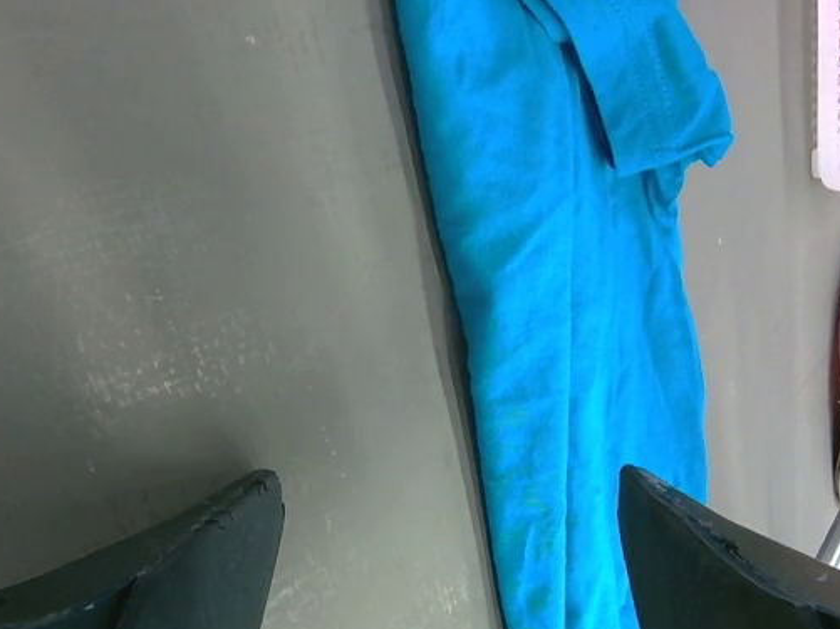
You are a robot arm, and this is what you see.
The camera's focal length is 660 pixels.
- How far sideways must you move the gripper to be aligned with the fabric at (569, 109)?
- Just about 3.6 cm right.
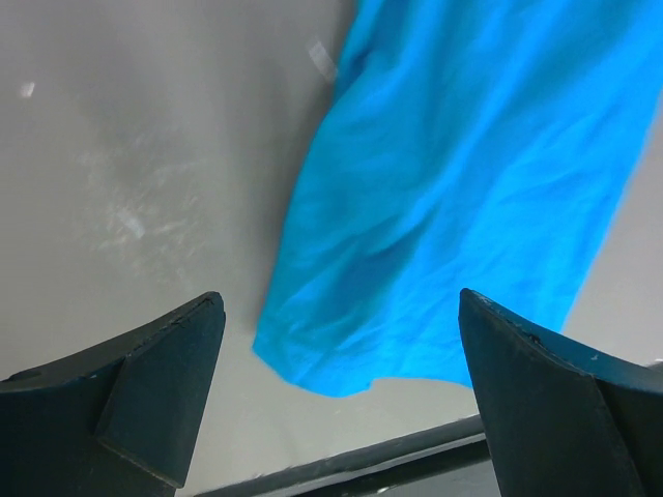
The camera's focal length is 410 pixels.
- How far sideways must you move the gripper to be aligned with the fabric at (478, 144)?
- Just about 5.7 cm right.
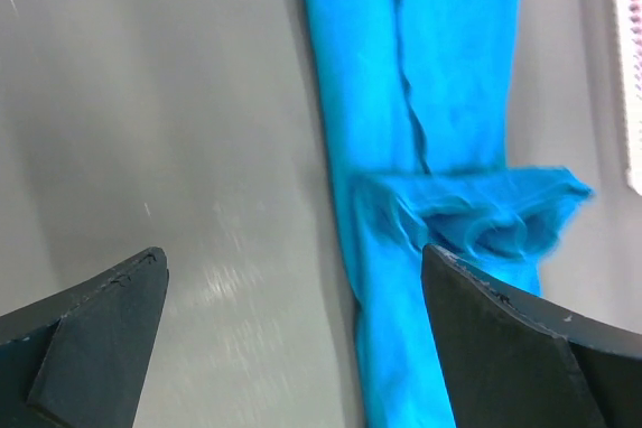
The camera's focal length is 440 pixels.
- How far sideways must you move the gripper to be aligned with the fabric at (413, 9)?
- Just about 6.6 cm right.
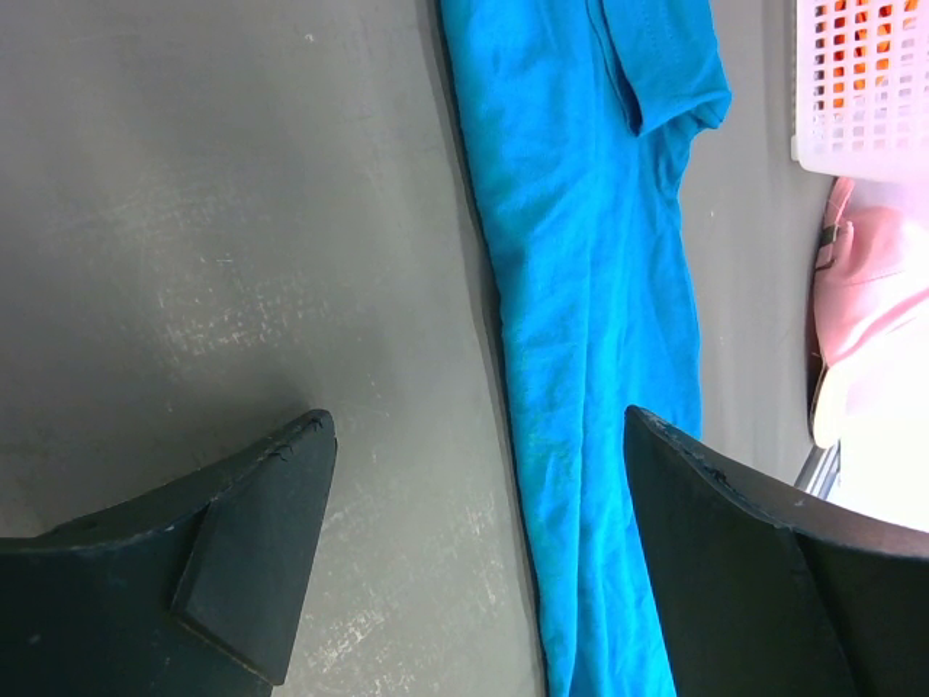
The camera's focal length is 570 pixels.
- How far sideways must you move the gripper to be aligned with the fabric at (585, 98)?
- Just about 3.5 cm right.
